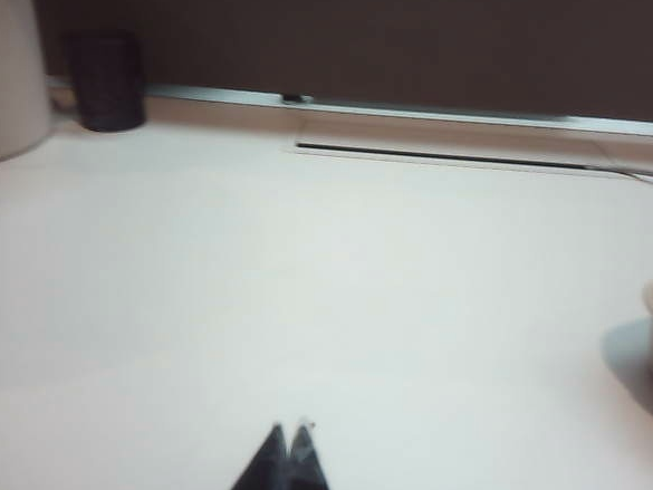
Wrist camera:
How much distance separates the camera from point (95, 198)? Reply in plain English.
Seen from the camera, point (95, 198) lies at a depth of 17.8 in.
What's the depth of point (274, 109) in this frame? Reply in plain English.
The range from the camera to point (274, 109) is 26.6 in.
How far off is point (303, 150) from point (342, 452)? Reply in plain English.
The 3D distance between point (342, 452) and point (303, 150) comes to 15.0 in.
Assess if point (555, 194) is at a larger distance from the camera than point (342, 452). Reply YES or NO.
YES
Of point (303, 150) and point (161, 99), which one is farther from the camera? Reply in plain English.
Between point (161, 99) and point (303, 150), the object deeper in the scene is point (161, 99).
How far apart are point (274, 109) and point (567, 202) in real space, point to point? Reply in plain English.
The straight-line distance between point (274, 109) and point (567, 202) is 15.1 in.
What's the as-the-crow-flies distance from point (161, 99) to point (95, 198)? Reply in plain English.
The actual distance between point (161, 99) and point (95, 198) is close to 10.9 in.
